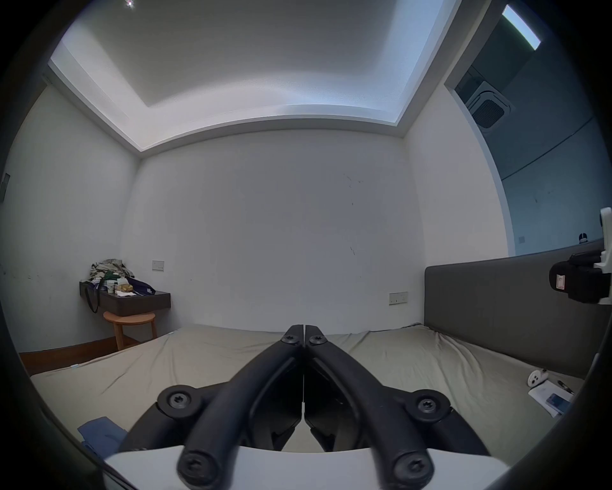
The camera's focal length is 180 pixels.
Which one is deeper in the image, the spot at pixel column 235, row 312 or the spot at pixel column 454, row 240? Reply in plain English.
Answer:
The spot at pixel column 235, row 312 is further away.
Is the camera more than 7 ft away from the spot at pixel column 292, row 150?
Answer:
No.
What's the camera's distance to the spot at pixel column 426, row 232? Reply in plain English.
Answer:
About 4.5 ft from the camera.
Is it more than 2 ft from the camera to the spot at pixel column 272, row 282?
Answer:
Yes.
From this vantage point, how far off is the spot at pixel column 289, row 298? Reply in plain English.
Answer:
Around 4.4 ft.
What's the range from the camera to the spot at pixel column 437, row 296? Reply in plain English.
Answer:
About 3.6 ft.
